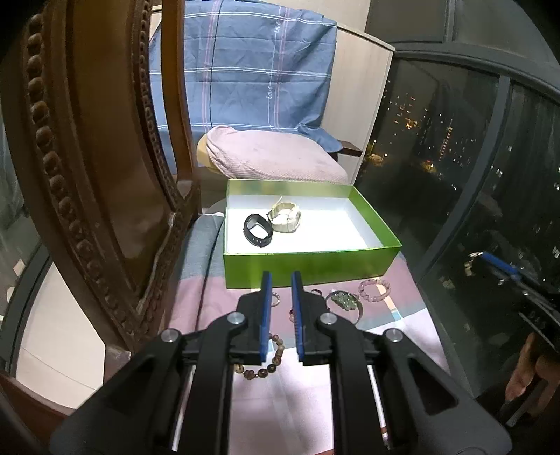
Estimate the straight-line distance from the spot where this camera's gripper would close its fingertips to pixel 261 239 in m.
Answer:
0.232

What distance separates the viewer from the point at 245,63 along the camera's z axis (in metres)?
0.786

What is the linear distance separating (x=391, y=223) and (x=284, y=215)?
87.0cm

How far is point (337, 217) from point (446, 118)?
756mm

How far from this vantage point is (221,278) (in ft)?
0.985

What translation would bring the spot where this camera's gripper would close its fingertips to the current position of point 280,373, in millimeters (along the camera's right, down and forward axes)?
(1, 138, 72)

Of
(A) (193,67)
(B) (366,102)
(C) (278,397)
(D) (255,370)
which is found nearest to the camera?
(C) (278,397)

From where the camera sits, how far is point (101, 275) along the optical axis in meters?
0.102

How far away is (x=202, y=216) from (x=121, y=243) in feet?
0.789

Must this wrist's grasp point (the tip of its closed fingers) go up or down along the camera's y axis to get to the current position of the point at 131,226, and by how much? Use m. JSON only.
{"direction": "up", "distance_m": 0.032}

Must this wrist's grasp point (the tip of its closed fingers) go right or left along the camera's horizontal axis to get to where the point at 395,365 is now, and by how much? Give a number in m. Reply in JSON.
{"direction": "right", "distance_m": 0.035}

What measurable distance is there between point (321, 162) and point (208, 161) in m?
0.287

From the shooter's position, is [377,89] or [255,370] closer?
[255,370]

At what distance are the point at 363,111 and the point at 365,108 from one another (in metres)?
0.022

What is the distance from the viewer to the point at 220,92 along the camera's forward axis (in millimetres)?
834

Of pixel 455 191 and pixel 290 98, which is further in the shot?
pixel 290 98

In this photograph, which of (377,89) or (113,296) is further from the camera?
(377,89)

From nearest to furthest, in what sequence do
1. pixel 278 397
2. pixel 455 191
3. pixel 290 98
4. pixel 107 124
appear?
1. pixel 107 124
2. pixel 278 397
3. pixel 455 191
4. pixel 290 98

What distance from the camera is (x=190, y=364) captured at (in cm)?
6.0

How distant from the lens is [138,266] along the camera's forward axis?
0.155 m

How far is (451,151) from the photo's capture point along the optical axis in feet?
2.121

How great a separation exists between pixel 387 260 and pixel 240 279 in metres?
0.234

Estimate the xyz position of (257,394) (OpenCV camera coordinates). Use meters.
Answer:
(-0.025, 0.186, 0.178)

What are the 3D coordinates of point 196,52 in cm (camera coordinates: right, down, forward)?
(-38.3, -77.5, 69.6)

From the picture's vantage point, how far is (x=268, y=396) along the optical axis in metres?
0.177

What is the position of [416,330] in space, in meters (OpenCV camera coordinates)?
(0.215, 0.170, 0.257)

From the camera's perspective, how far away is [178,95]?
0.241 m
